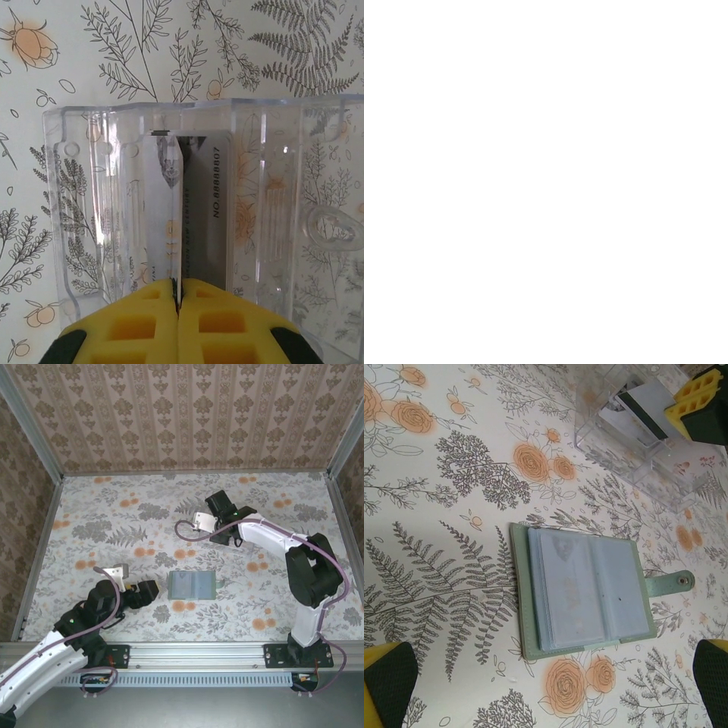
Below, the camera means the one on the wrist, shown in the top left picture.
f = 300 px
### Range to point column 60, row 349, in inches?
2.3 in.

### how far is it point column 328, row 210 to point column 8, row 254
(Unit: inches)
9.1 in.

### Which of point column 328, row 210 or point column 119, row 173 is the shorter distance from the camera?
Point column 119, row 173.

